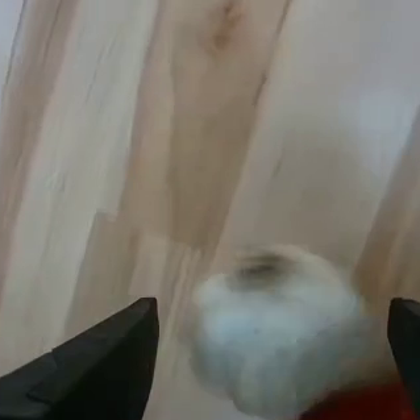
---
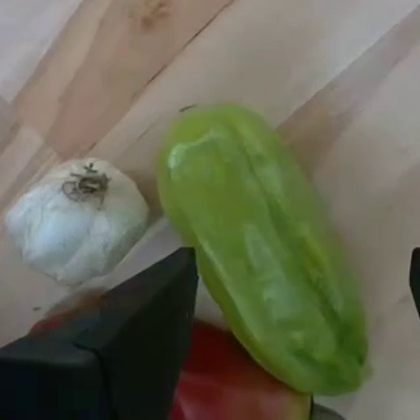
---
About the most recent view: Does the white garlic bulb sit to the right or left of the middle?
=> left
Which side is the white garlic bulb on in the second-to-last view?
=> right
